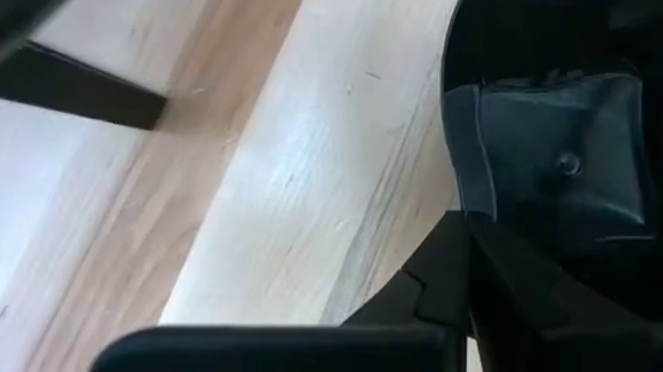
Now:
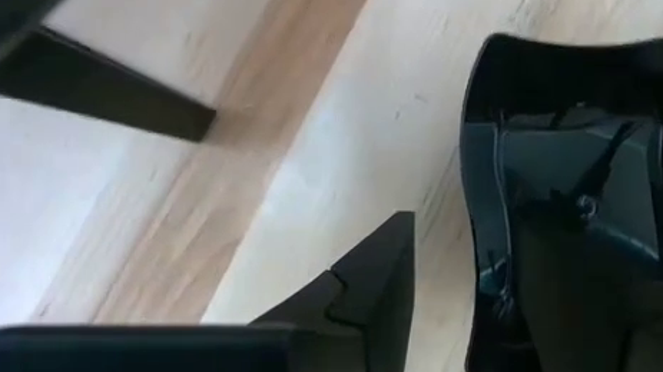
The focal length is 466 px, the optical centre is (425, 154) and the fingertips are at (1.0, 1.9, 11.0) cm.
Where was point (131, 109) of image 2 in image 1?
[82, 100]
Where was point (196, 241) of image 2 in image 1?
[156, 228]
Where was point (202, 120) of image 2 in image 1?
[154, 109]
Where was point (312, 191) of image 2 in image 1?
[269, 172]
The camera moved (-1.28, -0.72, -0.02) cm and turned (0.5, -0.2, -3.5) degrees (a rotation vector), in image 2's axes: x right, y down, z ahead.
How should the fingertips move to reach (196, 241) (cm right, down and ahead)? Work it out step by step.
In image 1: (156, 228)
Lens distortion: small
Without the rotation = (156, 228) rotated by (-0.5, 0.2, 3.5) degrees = (154, 216)
Disparity in x = 154 - 196 = -42 px
Pixels from centre = 154 - 425 = -271 px
Depth = (focal length · move right - pixels from centre · move ahead) / disparity = (466 · (-1.28) - (-271) · (-0.02)) / (-42) = (-596.48 - 5.42) / (-42) = -601.9 / (-42) = 14.3 cm
Right of the camera = (x - centre x) · depth / focal length = (196 - 425) · 14.3 / 466 = -7.0 cm
Down from the camera = (y - centre y) · depth / focal length = (241 - 154) · 14.3 / 466 = 2.7 cm
From the fingertips = (right, down, depth) - fingertips = (-7.0, 2.7, 14.3) - (1.0, 1.9, 11.0) = (-8.0, 0.8, 3.3) cm
Would the fingertips close on that exact spot? no
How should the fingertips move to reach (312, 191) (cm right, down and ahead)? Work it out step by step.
In image 1: (269, 172)
Lens distortion: small
Without the rotation = (269, 172) rotated by (-0.5, 0.2, 3.5) degrees = (270, 167)
Disparity in x = 270 - 312 = -42 px
Pixels from centre = 270 - 425 = -155 px
Depth = (focal length · move right - pixels from centre · move ahead) / disparity = (466 · (-1.28) - (-155) · (-0.02)) / (-42) = (-596.48 - 3.1) / (-42) = -599.58 / (-42) = 14.3 cm
Right of the camera = (x - centre x) · depth / focal length = (312 - 425) · 14.3 / 466 = -3.5 cm
Down from the camera = (y - centre y) · depth / focal length = (191 - 154) · 14.3 / 466 = 1.1 cm
From the fingertips = (right, down, depth) - fingertips = (-3.5, 1.1, 14.3) - (1.0, 1.9, 11.0) = (-4.5, -0.8, 3.3) cm
Would the fingertips close on that exact spot? no
